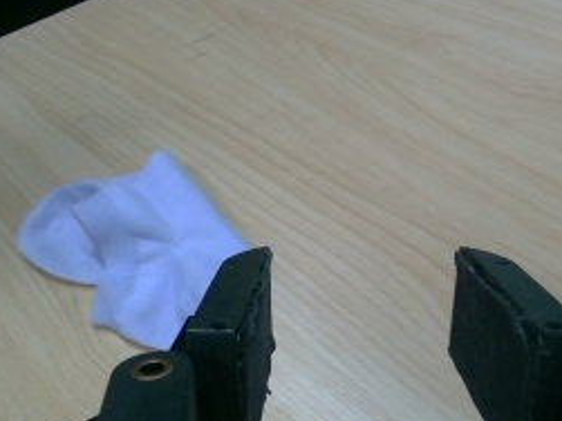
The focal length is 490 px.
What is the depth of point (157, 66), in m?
0.364
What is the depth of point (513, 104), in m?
0.304
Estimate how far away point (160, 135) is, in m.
0.310
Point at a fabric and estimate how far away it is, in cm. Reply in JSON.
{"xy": [128, 234], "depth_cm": 22.9}
